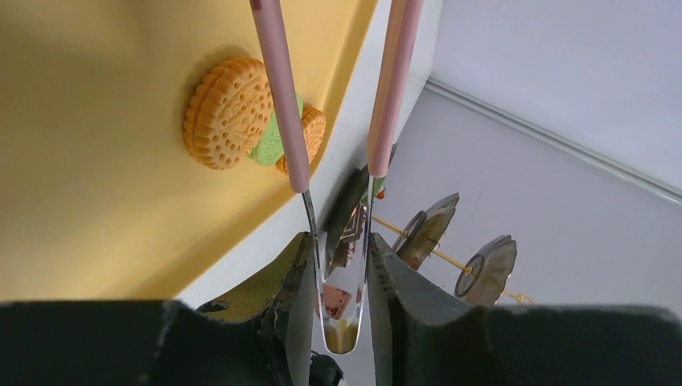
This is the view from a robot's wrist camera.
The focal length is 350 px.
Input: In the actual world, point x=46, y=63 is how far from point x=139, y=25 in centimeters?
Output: About 2.7 cm apart.
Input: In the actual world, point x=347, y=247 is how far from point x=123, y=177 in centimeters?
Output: About 40.5 cm apart.
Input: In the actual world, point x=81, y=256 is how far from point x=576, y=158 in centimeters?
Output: About 109.8 cm apart.
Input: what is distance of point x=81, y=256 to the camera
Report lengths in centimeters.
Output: 11.4 cm, roughly.
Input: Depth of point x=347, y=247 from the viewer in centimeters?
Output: Estimated at 50.5 cm.
